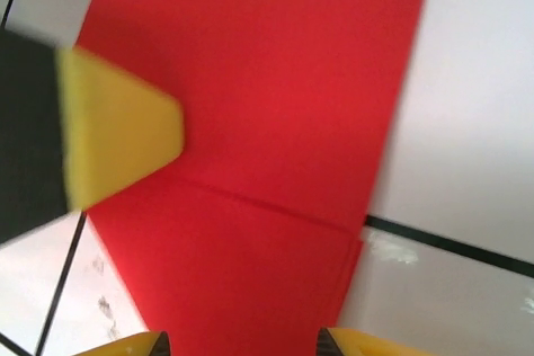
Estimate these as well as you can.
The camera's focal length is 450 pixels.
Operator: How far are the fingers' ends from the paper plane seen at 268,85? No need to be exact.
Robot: 0.10 metres from the fingertips.
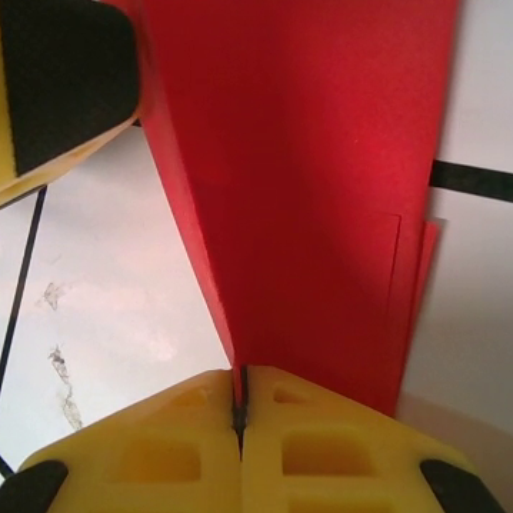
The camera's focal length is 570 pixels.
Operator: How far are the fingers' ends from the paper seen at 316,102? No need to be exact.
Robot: 0.05 metres from the fingertips.
